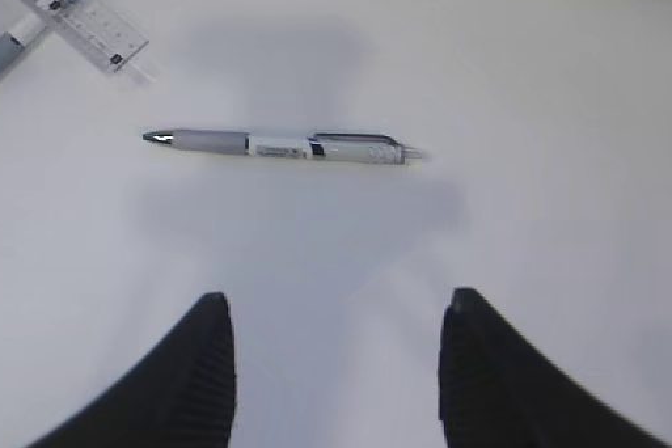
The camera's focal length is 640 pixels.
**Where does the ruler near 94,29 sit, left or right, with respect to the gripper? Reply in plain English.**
Relative to my fingers, the ruler near 94,29 is on my left.

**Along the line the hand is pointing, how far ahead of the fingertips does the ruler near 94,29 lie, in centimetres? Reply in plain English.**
To be level with the ruler near 94,29, the gripper must still advance 25.9 cm.

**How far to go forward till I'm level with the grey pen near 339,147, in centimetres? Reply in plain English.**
The remaining forward travel before the fingers are even with the grey pen near 339,147 is 21.7 cm.

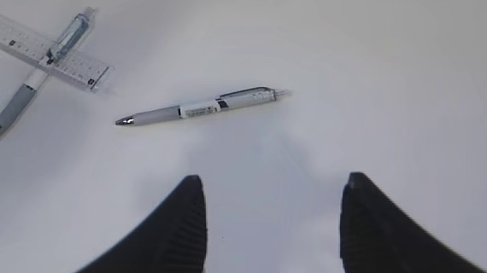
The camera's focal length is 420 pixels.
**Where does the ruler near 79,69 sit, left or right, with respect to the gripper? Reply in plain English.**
Relative to my fingers, the ruler near 79,69 is on my left.

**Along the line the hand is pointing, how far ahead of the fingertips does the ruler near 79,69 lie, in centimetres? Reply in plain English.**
To be level with the ruler near 79,69, the gripper must still advance 26.7 cm.

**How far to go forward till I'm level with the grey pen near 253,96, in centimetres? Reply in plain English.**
The remaining forward travel before the fingers are even with the grey pen near 253,96 is 23.2 cm.

